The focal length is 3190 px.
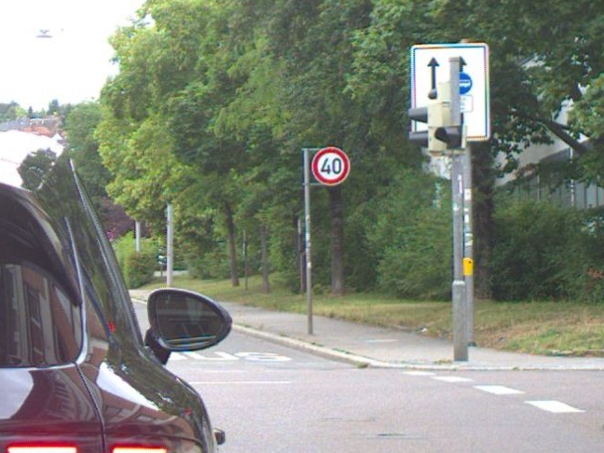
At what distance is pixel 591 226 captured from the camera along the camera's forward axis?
62.2 metres

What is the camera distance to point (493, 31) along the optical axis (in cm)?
4539

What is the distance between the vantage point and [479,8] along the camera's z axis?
4394cm

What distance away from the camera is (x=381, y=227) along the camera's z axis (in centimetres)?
7656

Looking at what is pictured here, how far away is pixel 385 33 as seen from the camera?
52310 mm

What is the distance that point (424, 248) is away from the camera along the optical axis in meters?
72.0
